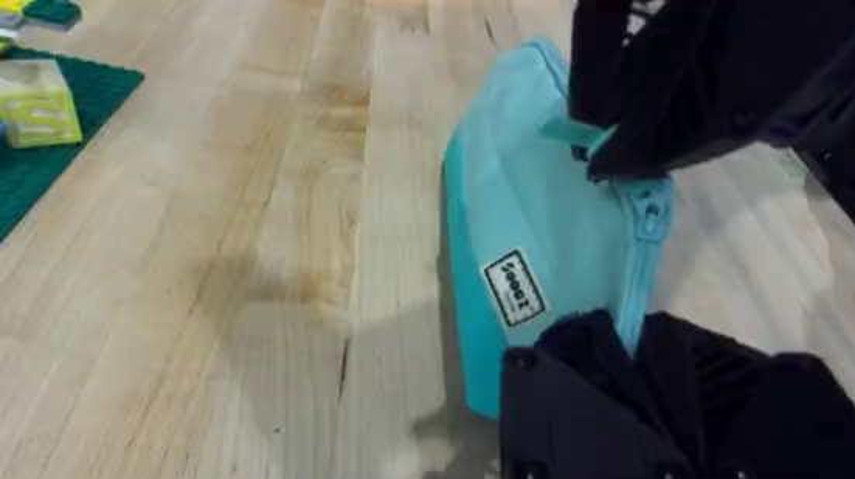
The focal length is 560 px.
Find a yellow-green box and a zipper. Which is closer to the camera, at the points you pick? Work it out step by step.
Yellow-green box: at (34, 103), depth ≈ 26.5 cm
Zipper: at (640, 256), depth ≈ 18.9 cm
Compare the depths: 18.9 < 26.5
Closer: zipper
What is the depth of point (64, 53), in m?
0.344
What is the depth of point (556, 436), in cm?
13.5
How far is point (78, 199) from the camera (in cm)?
26.8
